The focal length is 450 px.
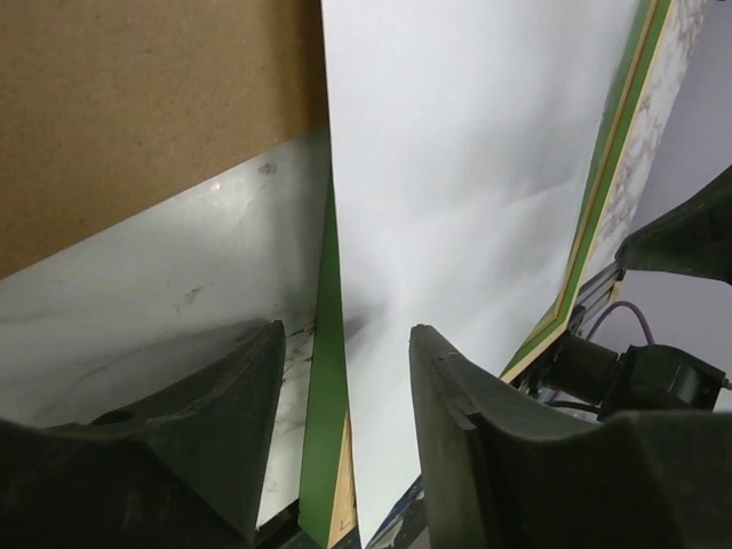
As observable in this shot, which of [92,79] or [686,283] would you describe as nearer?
[92,79]

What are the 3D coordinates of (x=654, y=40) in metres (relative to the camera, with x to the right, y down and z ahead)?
(0.218, -0.183, 0.338)

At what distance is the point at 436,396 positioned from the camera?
0.320ft

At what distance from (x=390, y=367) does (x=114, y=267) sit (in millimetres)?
115

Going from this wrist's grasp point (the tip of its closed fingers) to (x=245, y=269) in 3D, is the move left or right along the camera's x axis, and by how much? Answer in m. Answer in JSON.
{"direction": "left", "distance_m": 0.031}

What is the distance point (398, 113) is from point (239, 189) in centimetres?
5.6

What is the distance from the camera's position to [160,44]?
94 millimetres

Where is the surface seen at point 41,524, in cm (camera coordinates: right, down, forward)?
(-3.1, 2.3, 4.2)

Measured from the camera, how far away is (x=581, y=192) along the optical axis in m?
0.36

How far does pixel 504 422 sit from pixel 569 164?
0.29 metres

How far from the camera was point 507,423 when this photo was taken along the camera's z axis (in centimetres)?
6.8

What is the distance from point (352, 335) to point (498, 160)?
0.12 meters

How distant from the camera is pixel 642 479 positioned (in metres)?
0.03

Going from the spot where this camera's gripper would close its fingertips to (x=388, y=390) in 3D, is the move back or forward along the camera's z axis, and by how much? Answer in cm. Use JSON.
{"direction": "forward", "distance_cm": 4.3}

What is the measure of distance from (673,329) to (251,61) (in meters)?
0.78

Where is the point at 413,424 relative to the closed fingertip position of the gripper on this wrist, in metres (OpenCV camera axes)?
(0.029, 0.055, 0.078)

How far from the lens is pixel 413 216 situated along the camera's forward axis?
0.16m

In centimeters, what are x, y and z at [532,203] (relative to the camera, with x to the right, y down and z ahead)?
(10.1, -4.8, 27.6)

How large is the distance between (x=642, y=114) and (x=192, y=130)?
51.4 cm

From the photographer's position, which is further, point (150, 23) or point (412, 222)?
point (412, 222)

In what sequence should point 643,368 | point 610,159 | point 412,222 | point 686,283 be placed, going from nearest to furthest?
point 412,222 < point 610,159 < point 643,368 < point 686,283

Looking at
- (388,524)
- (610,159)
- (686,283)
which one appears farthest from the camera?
(686,283)

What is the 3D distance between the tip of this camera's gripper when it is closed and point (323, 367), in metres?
0.03

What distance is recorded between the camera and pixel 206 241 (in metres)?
0.12

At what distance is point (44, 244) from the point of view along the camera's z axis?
0.293 feet

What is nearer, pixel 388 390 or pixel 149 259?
pixel 149 259

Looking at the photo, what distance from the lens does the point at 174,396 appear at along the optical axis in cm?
8.6
